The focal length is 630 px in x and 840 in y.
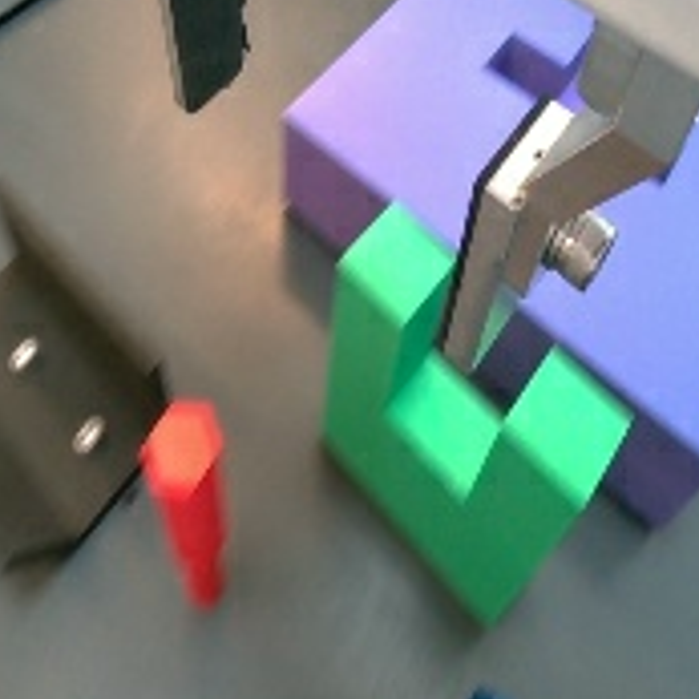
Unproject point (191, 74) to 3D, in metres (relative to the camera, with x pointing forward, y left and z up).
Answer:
(0.145, 0.037, 0.049)

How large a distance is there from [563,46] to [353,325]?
21.5 cm

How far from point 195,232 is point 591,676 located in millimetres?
254

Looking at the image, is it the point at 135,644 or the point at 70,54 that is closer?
the point at 135,644

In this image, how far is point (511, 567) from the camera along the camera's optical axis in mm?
242

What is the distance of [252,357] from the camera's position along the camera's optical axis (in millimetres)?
322

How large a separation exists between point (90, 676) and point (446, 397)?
16.8 cm

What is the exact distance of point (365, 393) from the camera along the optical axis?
10.24 inches

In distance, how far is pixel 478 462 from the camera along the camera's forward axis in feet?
0.82

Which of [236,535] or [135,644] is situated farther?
[236,535]

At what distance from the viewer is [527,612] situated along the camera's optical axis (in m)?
0.28

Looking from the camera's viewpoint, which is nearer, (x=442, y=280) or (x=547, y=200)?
(x=547, y=200)

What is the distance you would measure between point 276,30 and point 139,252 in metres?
0.17

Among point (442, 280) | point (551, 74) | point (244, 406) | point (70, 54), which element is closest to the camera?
point (442, 280)

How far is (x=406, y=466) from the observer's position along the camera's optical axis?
0.864ft

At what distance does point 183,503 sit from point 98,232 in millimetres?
199

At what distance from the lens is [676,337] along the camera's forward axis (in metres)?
0.29

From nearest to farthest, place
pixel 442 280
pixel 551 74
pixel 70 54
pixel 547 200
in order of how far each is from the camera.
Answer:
1. pixel 547 200
2. pixel 442 280
3. pixel 551 74
4. pixel 70 54

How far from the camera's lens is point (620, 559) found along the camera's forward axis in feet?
0.98

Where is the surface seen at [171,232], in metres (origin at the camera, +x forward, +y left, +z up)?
(0.351, 0.101, 0.050)

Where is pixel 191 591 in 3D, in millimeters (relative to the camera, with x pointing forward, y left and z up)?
(256, 65, -75)

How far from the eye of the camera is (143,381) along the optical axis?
10.66 inches

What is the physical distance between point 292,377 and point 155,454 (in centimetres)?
13.7
